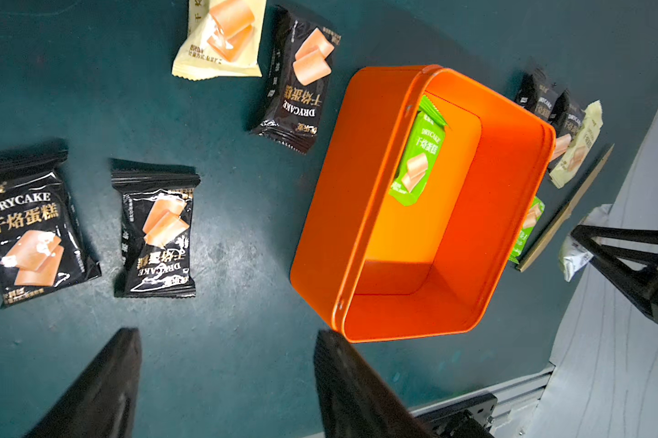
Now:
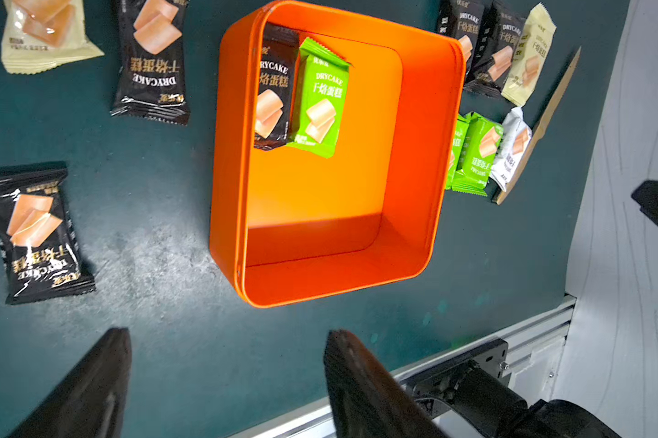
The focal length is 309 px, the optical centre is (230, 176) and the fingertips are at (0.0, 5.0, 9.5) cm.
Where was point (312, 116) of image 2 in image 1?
[410, 167]
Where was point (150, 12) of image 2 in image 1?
[310, 46]
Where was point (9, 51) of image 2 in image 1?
[185, 56]
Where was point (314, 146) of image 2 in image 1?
[403, 194]
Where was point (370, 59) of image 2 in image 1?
[461, 123]
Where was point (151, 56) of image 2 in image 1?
[301, 86]
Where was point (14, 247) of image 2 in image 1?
[145, 244]
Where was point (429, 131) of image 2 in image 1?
[502, 201]
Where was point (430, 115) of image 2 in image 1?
[507, 186]
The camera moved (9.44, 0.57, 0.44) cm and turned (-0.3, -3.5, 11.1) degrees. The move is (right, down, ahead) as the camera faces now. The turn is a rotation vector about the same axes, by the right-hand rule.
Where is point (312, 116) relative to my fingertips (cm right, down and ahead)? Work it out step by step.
In image 1: (410, 167)
Lens distortion: small
With the camera's turn undone = (410, 167) rotated by (0.3, 3.5, -11.1) degrees = (431, 127)
Shift in x = 431 - 312 = 119 px
Pixels from centre = 431 - 230 = 201 px
Depth = (focal length * move right - pixels from centre * move ahead) / shift = (309 * 9.44 - 201 * 0.44) / 119 = (2916.96 - 88.44) / 119 = 2828.52 / 119 = 23.8 cm
Right of the camera: about 6.4 cm
Down from the camera: about -4.3 cm
From the fingertips = (right, down, depth) - fingertips = (6.4, -4.3, 23.8) - (0.0, 5.0, 9.5) = (6.4, -9.3, 14.3) cm
Would closing now pinch that exact spot? no
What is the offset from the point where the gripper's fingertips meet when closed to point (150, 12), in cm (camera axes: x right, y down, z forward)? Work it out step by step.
In image 1: (310, 46)
Lens distortion: small
With the camera's turn undone = (310, 46) rotated by (0.3, 3.5, -11.1) degrees = (303, 27)
Shift in x = 303 - 150 = 153 px
Pixels from centre = 303 - 230 = 73 px
Depth = (focal length * move right - pixels from centre * move ahead) / shift = (309 * 9.44 - 73 * 0.44) / 153 = (2916.96 - 32.12) / 153 = 2884.84 / 153 = 18.9 cm
Right of the camera: about -4.9 cm
Down from the camera: about -9.4 cm
From the fingertips = (right, down, depth) - fingertips = (-4.9, -9.4, 18.9) - (0.0, 5.0, 9.5) = (-4.9, -14.4, 9.4) cm
Would closing now pinch that exact spot? no
